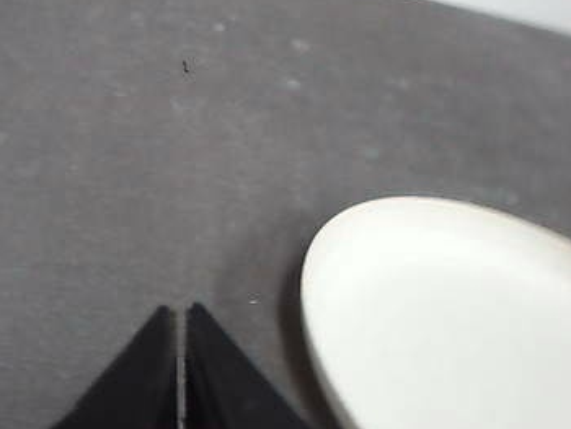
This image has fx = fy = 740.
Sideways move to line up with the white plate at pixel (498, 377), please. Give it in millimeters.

The horizontal offset in the image from the tool tip to the white plate at pixel (498, 377) is 132 mm to the right.

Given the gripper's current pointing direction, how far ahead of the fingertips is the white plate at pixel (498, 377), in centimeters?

Moving straight along its axis, the tool tip reaches the level of the white plate at pixel (498, 377) after 15.4 cm.

